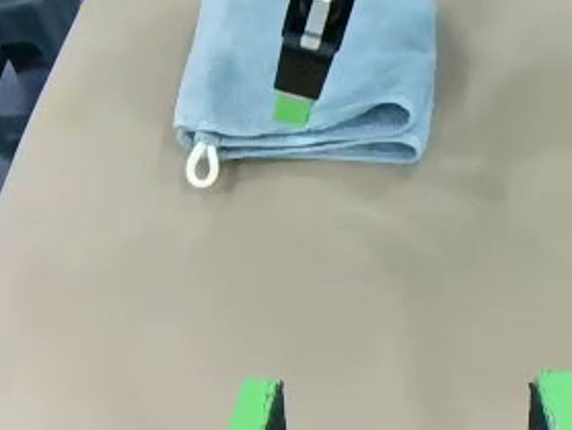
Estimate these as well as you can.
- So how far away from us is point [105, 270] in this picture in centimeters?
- around 48 centimeters
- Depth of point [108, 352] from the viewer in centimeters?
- around 45 centimeters
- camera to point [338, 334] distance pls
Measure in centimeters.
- around 44 centimeters
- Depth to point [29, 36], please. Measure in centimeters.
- around 144 centimeters
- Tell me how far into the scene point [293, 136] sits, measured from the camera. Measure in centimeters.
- around 52 centimeters
